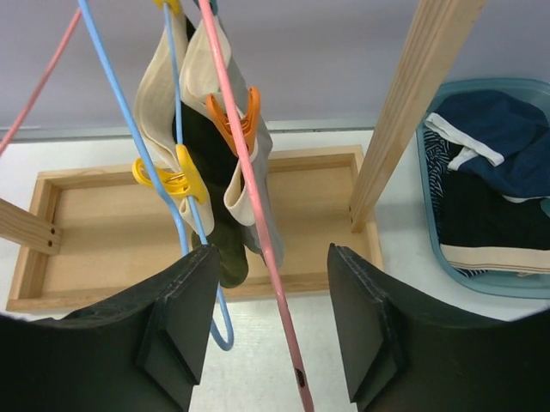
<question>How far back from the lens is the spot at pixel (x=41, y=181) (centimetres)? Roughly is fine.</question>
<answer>58 centimetres</answer>
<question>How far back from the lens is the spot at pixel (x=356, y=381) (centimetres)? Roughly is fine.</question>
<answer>10 centimetres</answer>
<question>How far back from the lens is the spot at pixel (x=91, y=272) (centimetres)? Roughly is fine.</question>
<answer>56 centimetres</answer>
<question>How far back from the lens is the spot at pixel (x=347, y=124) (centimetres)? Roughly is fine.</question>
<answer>66 centimetres</answer>
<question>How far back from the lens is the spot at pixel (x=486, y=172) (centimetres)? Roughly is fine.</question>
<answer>52 centimetres</answer>
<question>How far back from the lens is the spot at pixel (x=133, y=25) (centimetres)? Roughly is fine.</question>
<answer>47 centimetres</answer>
